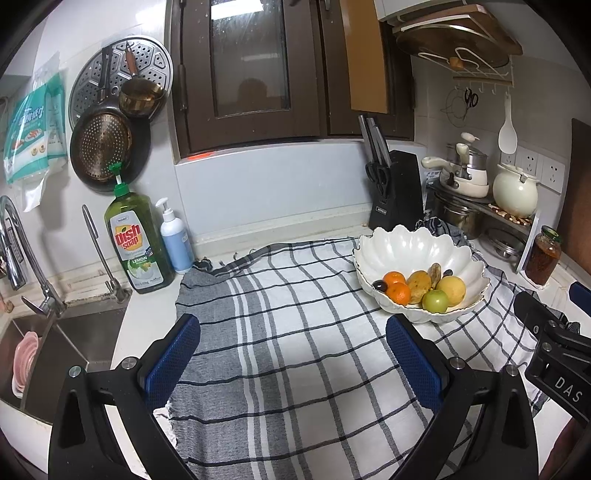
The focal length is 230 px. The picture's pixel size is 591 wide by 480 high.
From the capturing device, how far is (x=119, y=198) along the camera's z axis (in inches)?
14.08

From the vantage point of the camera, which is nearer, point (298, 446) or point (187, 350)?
point (187, 350)

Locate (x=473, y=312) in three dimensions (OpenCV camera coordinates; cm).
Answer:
(35.2, 11.9, 32.7)

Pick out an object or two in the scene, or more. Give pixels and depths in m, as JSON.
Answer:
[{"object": "bowl", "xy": [414, 247], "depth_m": 0.481}, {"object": "green dish soap bottle", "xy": [135, 240], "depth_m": 0.387}]

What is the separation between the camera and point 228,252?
57.9 centimetres

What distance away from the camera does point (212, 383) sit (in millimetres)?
270

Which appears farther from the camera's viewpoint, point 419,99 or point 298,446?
point 419,99

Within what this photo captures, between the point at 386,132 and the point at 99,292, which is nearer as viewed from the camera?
the point at 99,292

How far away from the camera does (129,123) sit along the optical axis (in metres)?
0.328

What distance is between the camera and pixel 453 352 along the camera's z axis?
0.270 meters

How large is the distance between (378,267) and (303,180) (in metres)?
0.288

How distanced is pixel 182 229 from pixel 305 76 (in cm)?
48.0

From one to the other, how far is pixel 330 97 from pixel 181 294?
636mm

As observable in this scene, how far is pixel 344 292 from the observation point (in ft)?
1.392

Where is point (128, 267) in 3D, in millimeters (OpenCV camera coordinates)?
(-360, 35, 403)

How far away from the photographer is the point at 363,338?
329mm

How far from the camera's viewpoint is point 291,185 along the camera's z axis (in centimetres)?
56.7

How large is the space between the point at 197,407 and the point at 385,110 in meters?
0.907
